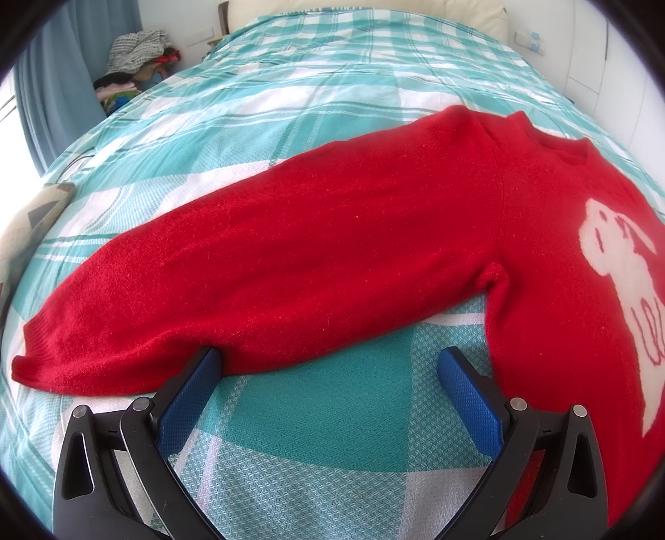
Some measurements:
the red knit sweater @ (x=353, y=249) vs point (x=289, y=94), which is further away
Point (x=289, y=94)
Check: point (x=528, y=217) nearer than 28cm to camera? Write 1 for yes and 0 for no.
1
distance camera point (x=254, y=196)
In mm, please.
136mm
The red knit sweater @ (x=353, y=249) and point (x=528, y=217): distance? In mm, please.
111mm
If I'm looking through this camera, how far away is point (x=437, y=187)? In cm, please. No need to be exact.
13cm
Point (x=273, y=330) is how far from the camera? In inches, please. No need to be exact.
4in
